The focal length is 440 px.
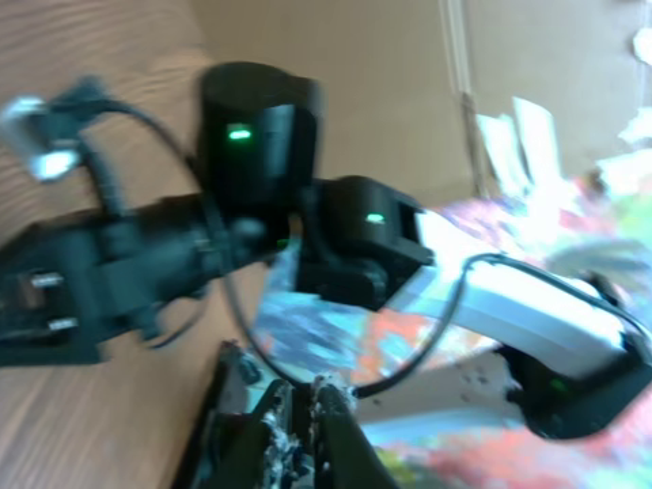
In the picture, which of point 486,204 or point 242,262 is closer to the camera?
point 242,262

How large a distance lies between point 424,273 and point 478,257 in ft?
0.18

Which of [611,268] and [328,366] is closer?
[611,268]

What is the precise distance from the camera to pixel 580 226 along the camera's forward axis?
0.99 m

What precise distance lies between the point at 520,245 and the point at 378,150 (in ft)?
1.32

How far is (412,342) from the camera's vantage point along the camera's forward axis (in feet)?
3.62

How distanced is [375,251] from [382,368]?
0.93 metres

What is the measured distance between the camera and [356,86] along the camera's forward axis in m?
0.85

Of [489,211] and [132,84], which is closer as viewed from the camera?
[132,84]

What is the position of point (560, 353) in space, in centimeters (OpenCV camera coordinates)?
(17.9, 8.4, 34.3)

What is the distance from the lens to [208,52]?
2.597 feet

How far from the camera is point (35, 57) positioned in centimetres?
39.1

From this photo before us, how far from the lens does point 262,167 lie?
0.24m

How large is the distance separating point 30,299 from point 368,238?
174mm

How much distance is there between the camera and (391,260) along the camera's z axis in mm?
269

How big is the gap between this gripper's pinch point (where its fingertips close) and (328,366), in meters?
1.10

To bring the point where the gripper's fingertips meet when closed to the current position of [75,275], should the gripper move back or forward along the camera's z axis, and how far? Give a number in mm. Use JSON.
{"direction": "forward", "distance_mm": 96}

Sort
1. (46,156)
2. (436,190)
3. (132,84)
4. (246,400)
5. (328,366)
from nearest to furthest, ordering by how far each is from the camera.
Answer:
(46,156), (132,84), (246,400), (436,190), (328,366)

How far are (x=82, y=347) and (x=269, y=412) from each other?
158 mm

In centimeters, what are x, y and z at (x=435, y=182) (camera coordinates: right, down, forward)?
(23.5, -13.3, 96.4)

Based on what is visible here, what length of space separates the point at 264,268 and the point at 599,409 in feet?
1.98

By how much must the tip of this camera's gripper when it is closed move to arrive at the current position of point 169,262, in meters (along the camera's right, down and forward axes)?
(-0.080, -0.024, 0.141)

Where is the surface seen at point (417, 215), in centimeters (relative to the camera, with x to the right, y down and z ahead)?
(6.3, -2.0, 30.8)

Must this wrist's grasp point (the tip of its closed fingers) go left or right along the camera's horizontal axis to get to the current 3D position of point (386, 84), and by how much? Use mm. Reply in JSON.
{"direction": "right", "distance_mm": 120}

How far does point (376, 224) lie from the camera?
27.1cm

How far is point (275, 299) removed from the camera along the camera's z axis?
1.16 meters

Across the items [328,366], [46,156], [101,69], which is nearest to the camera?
[46,156]
